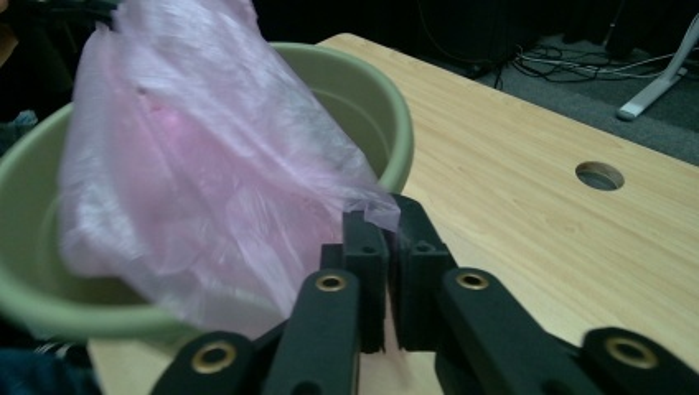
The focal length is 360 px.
From the camera, the point at <414, 195> is more distant than the point at <645, 305> by 4.3 inches.
From the camera, the point at <35, 377> is more distant than the point at <439, 326> by 9.3 inches.
From the camera, the point at <510, 23> is more distant than the point at <520, 227> by 49.4 inches.
The distance from the camera to the point at <60, 262> is 7.4 inches.
